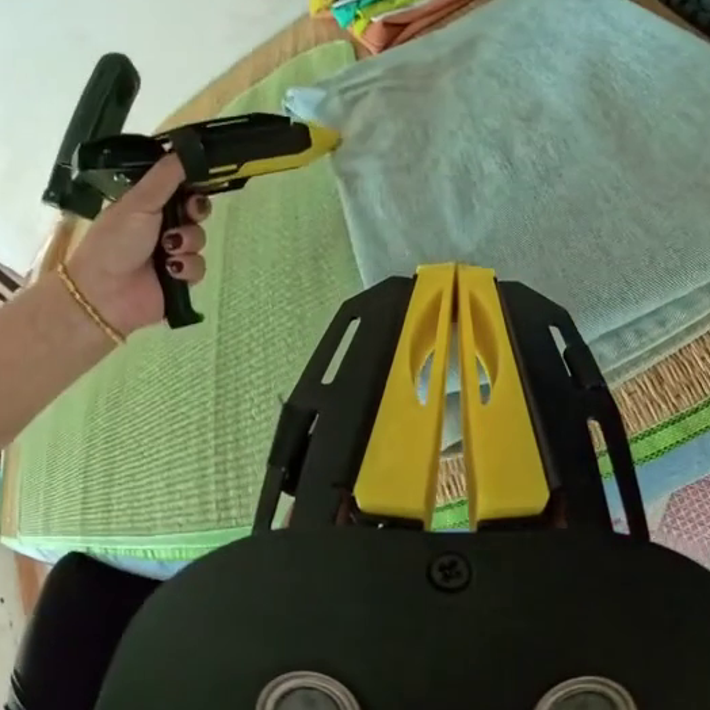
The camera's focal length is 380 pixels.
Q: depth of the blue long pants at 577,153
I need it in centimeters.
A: Somewhere near 22.6 cm.
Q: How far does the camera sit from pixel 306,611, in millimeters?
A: The camera is 51 mm from pixel 306,611.
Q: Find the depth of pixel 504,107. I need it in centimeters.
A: Estimated at 27.5 cm.
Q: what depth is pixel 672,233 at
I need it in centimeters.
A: 17.7 cm, roughly.
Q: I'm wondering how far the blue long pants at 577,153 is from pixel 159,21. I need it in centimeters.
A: Approximately 131.0 cm.
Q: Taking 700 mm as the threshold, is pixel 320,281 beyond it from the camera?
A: no
